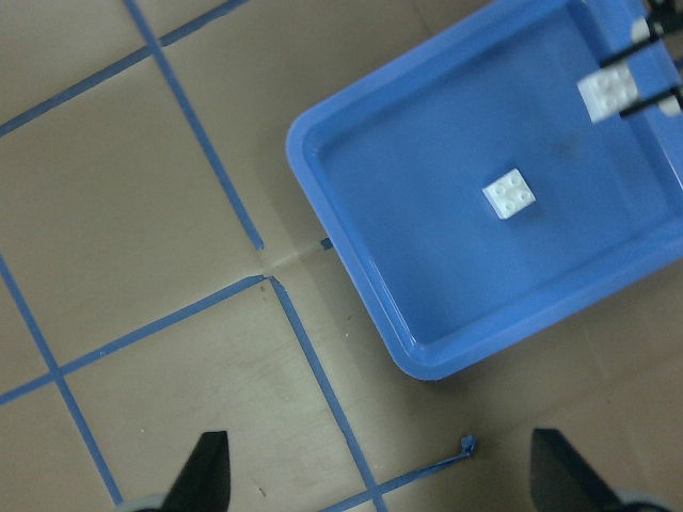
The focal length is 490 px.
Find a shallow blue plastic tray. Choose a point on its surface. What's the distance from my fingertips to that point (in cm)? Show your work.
Where the fingertips would meet: pixel (382, 435), depth ≈ 16.0 cm
Shallow blue plastic tray: pixel (395, 157), depth ≈ 46.9 cm
Forward = object depth - fingertip depth = 46.9 - 16.0 = 30.9 cm
Right of the fingertips ≈ 3.5 cm
Down from the fingertips ≈ -15.2 cm
Straight-line distance = √(forward² + right² + down²) = √(30.9² + 3.5² + (-15.2)²) = 34.6 cm
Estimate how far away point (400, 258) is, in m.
0.474
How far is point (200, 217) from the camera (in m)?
0.483
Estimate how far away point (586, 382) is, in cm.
47.3
